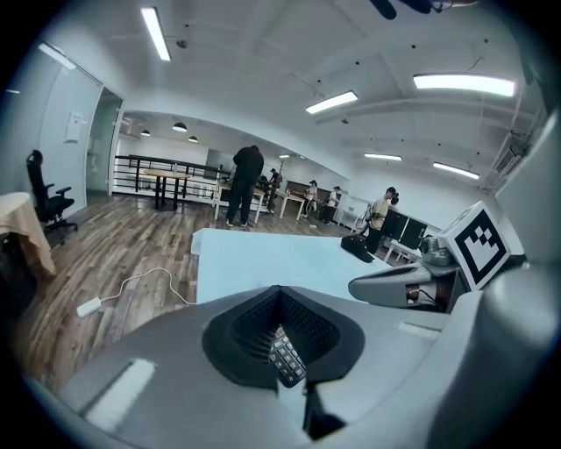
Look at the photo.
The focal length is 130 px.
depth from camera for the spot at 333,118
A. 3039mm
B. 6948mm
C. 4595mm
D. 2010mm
A.
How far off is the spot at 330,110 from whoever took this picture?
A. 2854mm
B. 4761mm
A.
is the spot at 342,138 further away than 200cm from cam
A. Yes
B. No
A.
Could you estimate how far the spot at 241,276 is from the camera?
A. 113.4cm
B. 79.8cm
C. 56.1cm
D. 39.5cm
D.
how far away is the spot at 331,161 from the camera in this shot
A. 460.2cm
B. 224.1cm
A.
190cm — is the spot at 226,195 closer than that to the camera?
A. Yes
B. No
B.
